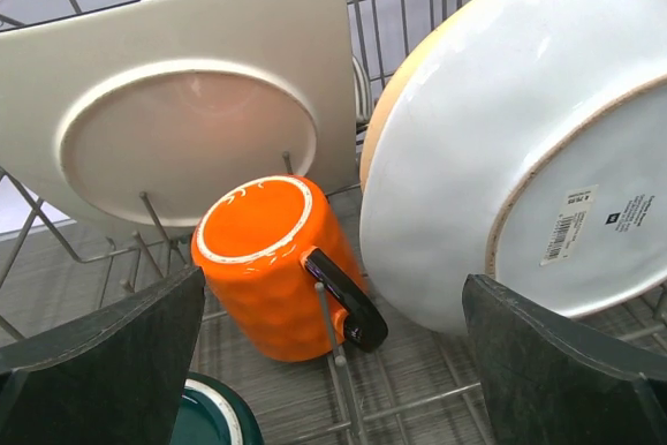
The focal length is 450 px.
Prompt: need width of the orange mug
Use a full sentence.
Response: Width-wise, the orange mug comes in at 7.7 cm.

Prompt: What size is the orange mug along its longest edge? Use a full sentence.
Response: The actual length of the orange mug is close to 11.4 cm.

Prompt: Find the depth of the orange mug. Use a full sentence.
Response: From where the picture was taken, the orange mug is about 22.9 cm away.

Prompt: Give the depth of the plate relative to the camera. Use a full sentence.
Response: The distance from the camera to the plate is 16.4 cm.

